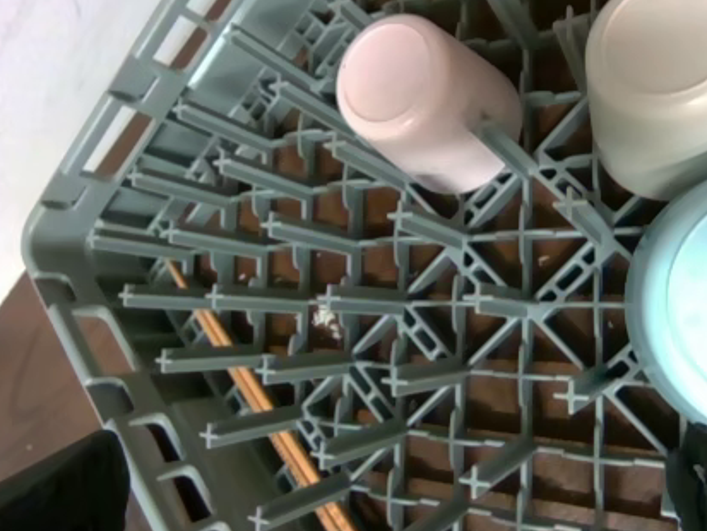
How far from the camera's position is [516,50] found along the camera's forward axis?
30.8 centimetres

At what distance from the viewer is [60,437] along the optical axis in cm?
52.2

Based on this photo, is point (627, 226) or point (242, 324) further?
point (242, 324)

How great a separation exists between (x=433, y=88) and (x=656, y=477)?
0.20 m

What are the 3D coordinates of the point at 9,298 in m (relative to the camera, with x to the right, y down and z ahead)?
(-0.352, 0.034, 0.590)

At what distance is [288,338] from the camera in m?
0.38

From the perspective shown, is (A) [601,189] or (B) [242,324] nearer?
(A) [601,189]

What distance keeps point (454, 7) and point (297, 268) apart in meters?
0.19

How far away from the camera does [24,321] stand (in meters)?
0.57

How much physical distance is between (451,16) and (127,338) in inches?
11.91

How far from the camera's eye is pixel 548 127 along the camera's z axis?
30.0 centimetres

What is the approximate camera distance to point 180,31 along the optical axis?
1.250 ft

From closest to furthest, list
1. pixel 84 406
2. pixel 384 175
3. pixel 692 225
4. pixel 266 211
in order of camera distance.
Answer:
pixel 692 225
pixel 384 175
pixel 266 211
pixel 84 406

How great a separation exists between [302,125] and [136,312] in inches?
7.29

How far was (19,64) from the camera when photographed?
434 mm

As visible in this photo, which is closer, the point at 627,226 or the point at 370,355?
the point at 627,226

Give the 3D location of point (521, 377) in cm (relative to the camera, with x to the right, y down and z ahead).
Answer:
(9.0, 6.0, 29.0)

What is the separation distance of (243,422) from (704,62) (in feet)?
0.93

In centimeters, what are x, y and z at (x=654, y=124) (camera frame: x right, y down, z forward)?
(10.8, -5.0, 19.1)

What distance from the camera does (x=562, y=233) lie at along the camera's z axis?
0.29m

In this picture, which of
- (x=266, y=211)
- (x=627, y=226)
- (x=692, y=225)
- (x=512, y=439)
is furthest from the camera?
(x=266, y=211)

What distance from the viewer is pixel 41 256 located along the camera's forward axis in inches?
15.83

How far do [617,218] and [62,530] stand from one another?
261mm
